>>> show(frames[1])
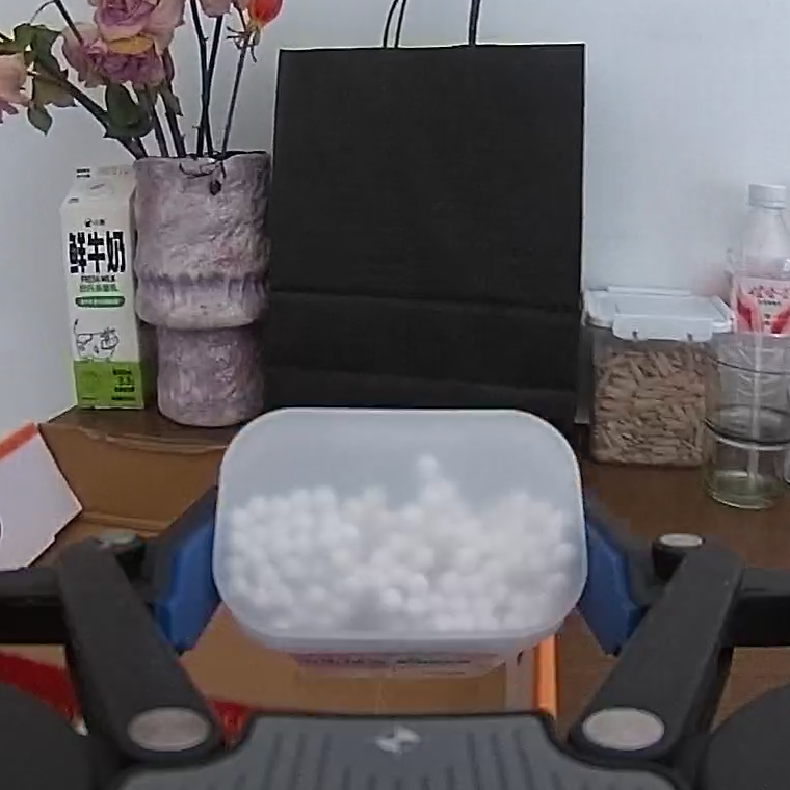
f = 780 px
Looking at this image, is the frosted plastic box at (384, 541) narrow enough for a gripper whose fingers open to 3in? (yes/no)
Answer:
Yes.
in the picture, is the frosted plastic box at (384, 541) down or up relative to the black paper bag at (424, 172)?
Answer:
down
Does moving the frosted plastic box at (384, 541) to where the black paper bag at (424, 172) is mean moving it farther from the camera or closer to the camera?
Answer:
farther
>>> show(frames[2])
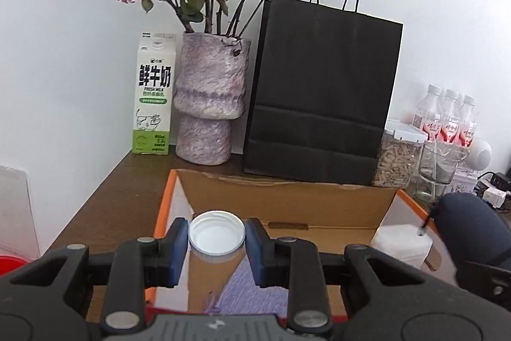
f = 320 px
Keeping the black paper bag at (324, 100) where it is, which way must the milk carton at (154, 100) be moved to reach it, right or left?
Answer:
right
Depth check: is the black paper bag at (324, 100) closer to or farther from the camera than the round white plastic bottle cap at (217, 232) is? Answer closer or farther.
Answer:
farther
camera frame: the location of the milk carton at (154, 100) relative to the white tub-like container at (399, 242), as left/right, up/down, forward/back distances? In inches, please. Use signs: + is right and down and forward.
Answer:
[-11.7, -7.1, 12.4]
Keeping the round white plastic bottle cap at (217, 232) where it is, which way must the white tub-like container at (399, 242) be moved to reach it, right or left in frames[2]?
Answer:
left
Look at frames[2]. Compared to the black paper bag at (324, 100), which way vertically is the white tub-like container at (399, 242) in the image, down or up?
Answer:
down
